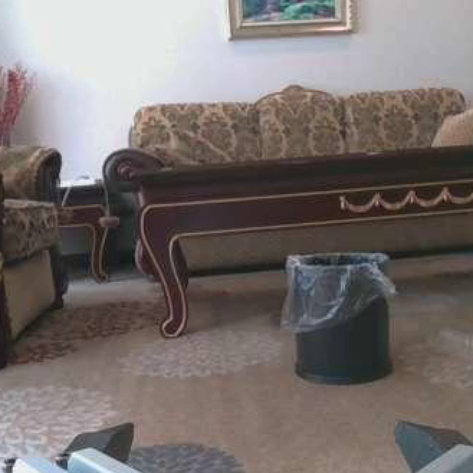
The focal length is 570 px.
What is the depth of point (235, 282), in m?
2.634
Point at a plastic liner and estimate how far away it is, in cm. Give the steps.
Location: (331, 285)
Opposite edges: (288, 295), (394, 287)
Span in pixels = sqrt((394 - 288)^2 + (295 - 287)^2) = 106 px
Actual span: about 22.3 cm
Depth = focal length * actual span / span in pixels = 570 * 22.3 / 106 = 119.9 cm
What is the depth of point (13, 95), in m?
3.372
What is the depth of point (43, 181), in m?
2.147
